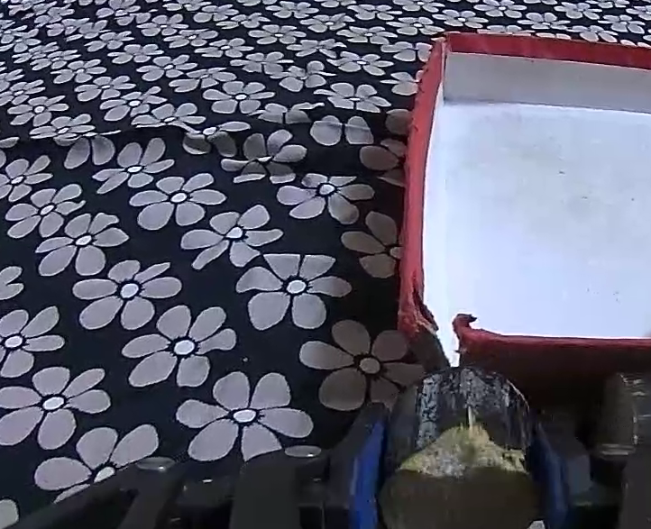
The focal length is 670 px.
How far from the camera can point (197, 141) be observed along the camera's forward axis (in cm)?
30.1

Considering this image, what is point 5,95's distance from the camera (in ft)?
1.24

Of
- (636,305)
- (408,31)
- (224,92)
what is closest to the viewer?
(636,305)

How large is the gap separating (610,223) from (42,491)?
21.5 centimetres

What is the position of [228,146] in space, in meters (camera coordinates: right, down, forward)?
(-0.045, -0.052, 0.300)

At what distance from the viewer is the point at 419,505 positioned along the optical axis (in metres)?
0.12

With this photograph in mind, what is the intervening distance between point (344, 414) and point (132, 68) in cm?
30.3

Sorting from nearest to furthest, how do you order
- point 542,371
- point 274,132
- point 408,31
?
point 542,371, point 274,132, point 408,31

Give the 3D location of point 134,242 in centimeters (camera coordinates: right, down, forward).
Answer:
(-7.3, -0.8, 25.1)

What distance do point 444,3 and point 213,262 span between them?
1.123 feet

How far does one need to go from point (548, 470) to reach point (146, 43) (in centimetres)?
41.4

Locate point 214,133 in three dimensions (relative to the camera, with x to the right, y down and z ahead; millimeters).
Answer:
(-52, -59, 303)

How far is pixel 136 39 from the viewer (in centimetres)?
44.5

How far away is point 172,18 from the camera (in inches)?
18.69

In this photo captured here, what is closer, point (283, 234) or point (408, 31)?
point (283, 234)

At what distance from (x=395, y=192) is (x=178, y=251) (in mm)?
86

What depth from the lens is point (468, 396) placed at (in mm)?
135

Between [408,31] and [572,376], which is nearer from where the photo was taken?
[572,376]

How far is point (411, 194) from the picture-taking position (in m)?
0.20

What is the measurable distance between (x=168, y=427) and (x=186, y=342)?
3.6 centimetres

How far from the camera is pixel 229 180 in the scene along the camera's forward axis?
28.3 cm

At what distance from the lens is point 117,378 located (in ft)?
0.64

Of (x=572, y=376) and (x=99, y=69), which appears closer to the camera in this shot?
(x=572, y=376)
